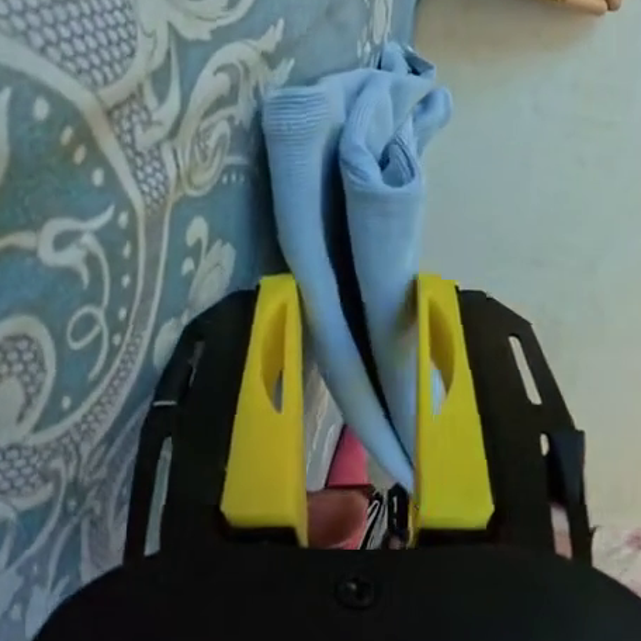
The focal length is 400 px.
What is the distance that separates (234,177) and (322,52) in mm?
115

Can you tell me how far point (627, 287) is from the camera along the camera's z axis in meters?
0.815

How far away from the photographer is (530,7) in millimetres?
506

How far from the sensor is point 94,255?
84 millimetres

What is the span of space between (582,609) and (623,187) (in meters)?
0.939

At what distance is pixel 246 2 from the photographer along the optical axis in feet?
0.349

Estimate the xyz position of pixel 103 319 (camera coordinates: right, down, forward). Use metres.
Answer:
(-0.056, 0.000, 0.094)

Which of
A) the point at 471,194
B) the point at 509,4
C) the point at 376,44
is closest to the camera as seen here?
the point at 376,44

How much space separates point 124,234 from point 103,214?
1.0 cm

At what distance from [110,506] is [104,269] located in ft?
0.256

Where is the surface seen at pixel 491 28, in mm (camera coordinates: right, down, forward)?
(306, -534, 557)

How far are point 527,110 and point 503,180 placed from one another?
161mm

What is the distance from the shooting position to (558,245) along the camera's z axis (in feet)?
2.643

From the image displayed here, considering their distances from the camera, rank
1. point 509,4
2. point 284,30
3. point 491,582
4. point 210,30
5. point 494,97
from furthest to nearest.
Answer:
1. point 494,97
2. point 509,4
3. point 284,30
4. point 210,30
5. point 491,582

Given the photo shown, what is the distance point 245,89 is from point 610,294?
105.4 centimetres

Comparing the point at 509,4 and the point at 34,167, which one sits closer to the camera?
the point at 34,167

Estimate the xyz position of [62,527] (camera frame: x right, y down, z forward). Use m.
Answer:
(-0.072, 0.057, 0.088)

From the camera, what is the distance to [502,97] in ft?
2.092

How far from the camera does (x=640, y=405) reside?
1.056m

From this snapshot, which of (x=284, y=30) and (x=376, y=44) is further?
(x=376, y=44)

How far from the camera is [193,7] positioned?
0.274ft

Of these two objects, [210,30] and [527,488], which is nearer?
[527,488]

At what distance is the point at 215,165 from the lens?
0.426 feet
